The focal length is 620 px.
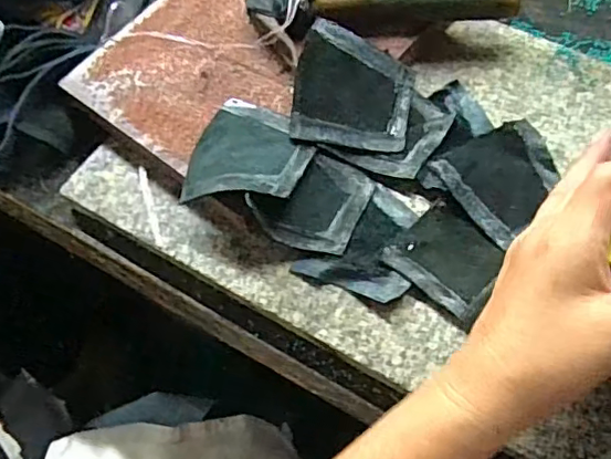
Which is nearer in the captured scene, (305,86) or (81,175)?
(305,86)

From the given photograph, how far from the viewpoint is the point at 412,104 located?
0.416 m

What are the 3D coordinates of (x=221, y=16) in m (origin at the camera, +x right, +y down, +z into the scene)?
(-0.057, -0.151, 0.473)

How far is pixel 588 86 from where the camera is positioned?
0.418m

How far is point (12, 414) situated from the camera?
57.3 cm

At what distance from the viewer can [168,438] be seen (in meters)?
0.548

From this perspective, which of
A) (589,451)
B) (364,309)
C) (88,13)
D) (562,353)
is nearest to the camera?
(562,353)

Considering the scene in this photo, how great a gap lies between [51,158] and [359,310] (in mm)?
266

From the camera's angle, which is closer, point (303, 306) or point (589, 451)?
point (589, 451)

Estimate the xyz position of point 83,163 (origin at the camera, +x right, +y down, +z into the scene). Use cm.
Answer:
(-14.9, -4.4, 45.8)

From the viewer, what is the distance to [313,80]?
40.4 cm

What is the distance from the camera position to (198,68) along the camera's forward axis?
453 mm

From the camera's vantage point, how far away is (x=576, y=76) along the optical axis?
42.4cm

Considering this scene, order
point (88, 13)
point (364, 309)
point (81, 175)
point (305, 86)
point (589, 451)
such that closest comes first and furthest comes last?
point (589, 451), point (364, 309), point (305, 86), point (81, 175), point (88, 13)

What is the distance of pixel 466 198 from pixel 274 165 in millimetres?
119

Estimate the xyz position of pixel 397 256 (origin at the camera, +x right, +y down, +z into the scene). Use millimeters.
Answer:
(56, 17, 371)

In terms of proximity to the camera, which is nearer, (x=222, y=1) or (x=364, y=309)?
(x=364, y=309)

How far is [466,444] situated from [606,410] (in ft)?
0.388

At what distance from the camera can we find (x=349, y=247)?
38.0cm

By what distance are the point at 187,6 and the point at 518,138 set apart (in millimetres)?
262

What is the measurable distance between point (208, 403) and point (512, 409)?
412mm

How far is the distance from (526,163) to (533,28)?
0.146 metres

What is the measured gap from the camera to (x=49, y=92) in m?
0.464
